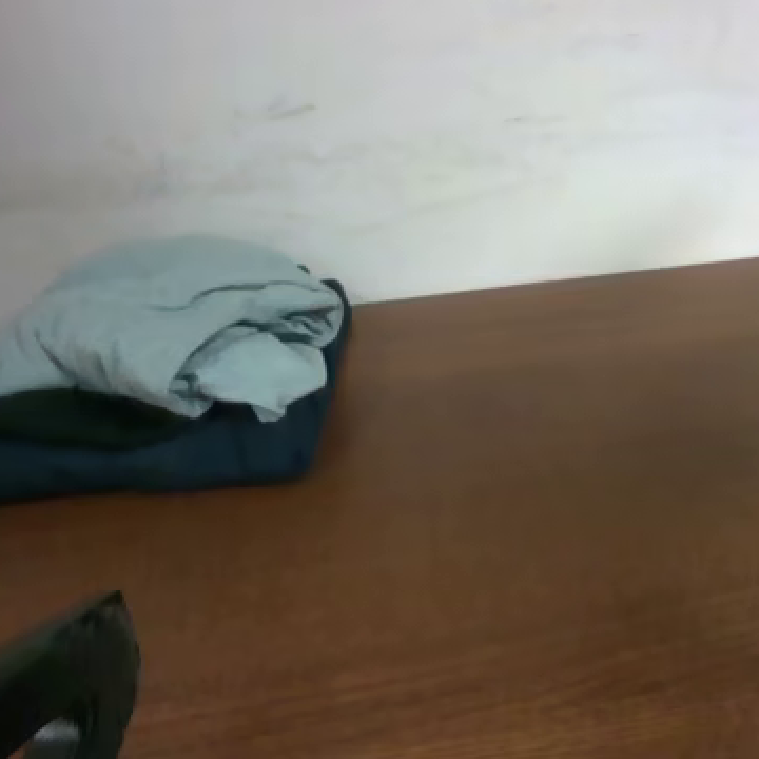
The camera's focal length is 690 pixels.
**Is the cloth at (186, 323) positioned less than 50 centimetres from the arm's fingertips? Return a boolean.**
true

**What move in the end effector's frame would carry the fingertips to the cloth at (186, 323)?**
left: 15.4 centimetres, then down: 6.3 centimetres, then forward: 27.4 centimetres

